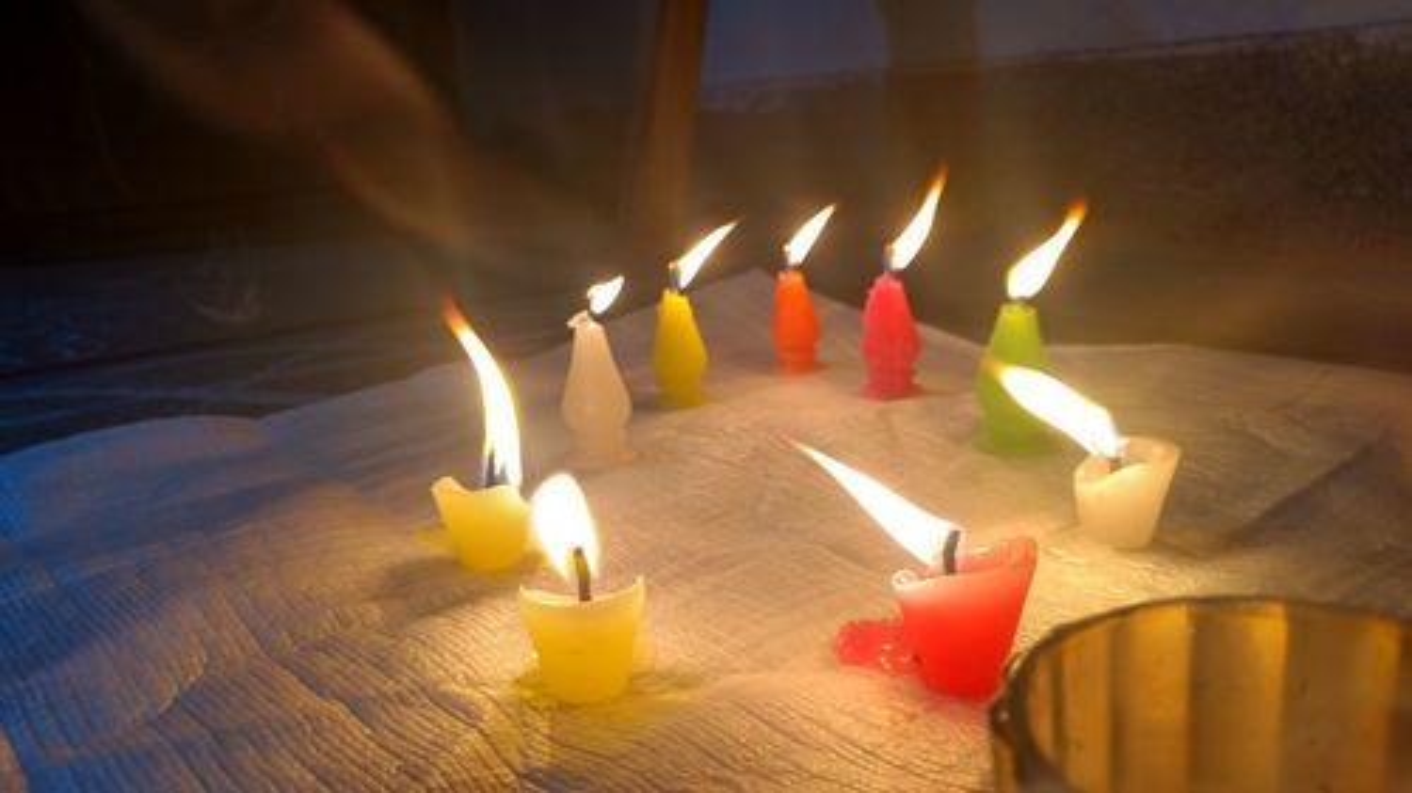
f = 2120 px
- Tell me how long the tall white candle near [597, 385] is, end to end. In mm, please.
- Best guess, 47 millimeters.
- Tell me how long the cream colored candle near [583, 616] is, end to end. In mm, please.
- Best guess, 47 millimeters.
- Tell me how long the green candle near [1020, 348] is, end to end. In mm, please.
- Best guess, 66 millimeters.
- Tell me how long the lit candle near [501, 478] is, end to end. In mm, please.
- Best guess, 63 millimeters.
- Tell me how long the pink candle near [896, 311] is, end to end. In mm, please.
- Best guess, 63 millimeters.
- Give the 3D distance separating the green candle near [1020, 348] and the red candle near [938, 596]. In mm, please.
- It comes to 135 millimeters.
